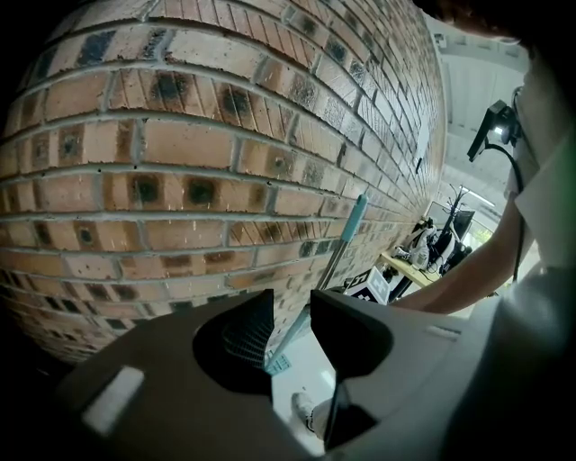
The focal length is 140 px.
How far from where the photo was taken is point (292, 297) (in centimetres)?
46.1

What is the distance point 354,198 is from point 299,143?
0.778ft

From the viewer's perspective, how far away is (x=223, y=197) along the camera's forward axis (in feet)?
0.586

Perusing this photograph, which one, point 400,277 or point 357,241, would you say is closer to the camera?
point 357,241

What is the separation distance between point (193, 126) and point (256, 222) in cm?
16.6

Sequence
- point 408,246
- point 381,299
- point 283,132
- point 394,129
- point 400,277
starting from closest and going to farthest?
point 283,132
point 381,299
point 394,129
point 408,246
point 400,277

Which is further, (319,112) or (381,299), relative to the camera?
(381,299)

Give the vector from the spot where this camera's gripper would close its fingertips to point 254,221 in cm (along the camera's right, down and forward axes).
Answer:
(-6.8, -6.2, 11.6)

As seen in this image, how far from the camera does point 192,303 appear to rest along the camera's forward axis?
0.762 ft

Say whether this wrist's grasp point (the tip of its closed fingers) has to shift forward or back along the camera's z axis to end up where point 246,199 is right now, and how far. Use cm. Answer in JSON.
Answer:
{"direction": "forward", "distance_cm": 8.9}

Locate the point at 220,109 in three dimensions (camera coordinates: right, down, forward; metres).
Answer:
(-0.082, -0.140, 0.120)

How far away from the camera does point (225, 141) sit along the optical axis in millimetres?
144

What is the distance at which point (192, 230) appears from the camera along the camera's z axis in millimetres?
174

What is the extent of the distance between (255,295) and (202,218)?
14.9 cm

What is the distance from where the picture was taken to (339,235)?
41.4cm

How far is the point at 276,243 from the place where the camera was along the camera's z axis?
280mm

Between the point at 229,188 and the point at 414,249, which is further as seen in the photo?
the point at 414,249

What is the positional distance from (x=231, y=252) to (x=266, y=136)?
0.647 feet

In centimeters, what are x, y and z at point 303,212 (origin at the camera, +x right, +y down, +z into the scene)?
(2.9, -3.0, 27.7)

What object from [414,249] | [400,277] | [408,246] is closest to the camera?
[414,249]

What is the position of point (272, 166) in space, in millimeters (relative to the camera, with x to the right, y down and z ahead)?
(-26, -92, 194)

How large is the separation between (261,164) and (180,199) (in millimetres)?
121

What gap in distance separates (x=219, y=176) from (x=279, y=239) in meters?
0.165

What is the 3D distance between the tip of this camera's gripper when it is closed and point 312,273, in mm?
353

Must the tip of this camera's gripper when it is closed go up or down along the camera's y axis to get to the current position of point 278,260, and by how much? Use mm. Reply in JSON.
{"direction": "down", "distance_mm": 25}

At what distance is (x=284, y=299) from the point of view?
434mm

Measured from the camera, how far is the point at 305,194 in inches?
10.12
